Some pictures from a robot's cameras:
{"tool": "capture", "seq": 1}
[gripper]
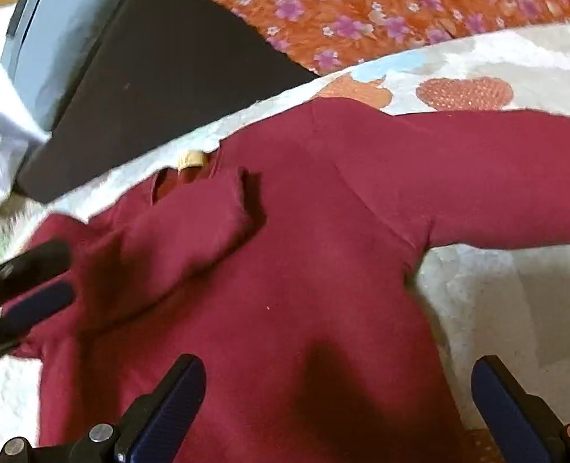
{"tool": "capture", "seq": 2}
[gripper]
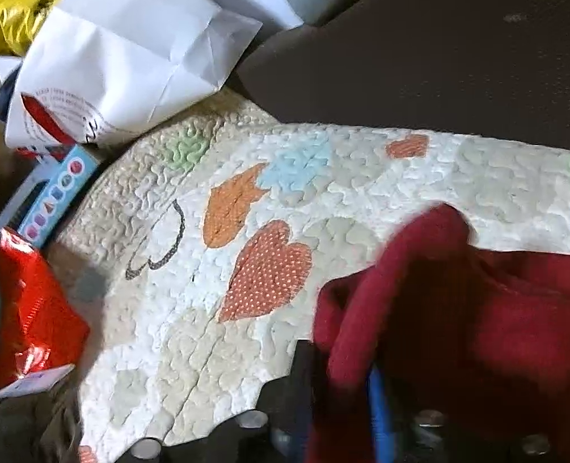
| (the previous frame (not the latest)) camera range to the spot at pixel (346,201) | 221 millimeters |
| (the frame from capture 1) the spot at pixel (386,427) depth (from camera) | 129 millimeters |
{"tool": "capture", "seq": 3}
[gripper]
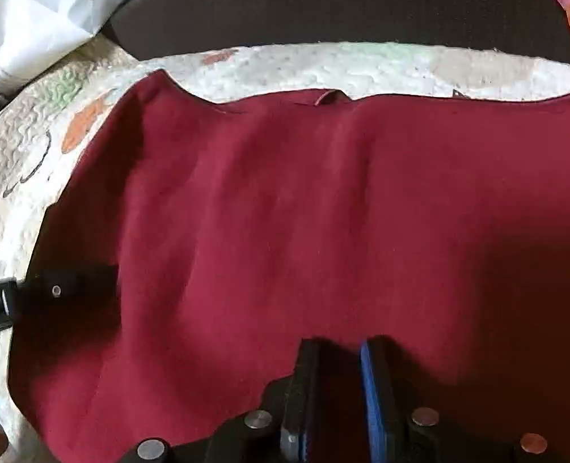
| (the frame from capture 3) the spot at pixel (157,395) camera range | 132 millimeters |
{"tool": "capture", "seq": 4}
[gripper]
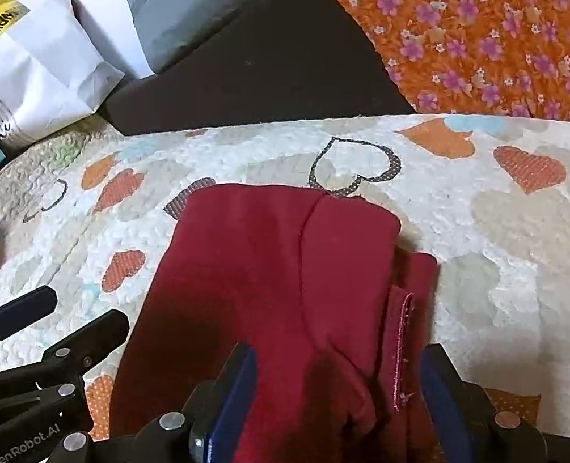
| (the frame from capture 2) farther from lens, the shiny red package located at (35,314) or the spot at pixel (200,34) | The spot at pixel (200,34) |
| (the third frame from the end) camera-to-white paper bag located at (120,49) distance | 418 millimeters |
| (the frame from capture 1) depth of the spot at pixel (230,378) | 176 millimeters |
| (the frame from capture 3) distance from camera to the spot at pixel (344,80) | 238 millimeters |
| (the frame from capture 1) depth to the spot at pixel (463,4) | 318 millimeters |
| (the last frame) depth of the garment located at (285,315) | 195 millimeters |
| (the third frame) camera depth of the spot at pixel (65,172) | 332 millimeters |
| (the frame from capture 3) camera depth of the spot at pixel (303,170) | 169 millimeters |
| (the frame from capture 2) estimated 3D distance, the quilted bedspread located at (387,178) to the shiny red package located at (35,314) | 411 millimeters |
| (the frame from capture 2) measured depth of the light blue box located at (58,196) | 502 millimeters |
